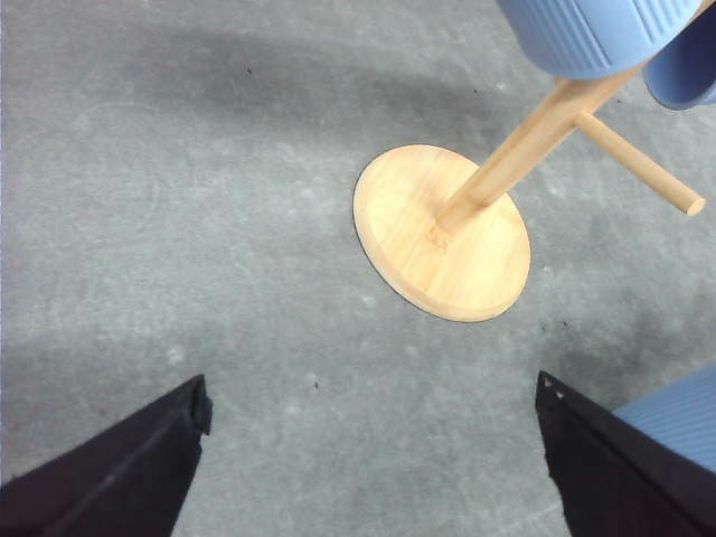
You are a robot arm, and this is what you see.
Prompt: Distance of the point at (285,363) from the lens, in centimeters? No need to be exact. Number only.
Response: 30

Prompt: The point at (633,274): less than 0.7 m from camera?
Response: Yes

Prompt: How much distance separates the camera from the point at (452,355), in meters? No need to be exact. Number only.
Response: 0.35

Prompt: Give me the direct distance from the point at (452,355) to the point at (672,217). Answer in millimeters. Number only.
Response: 350

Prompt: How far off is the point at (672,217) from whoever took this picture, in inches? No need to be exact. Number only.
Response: 22

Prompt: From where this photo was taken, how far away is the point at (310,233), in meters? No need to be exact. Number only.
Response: 0.35

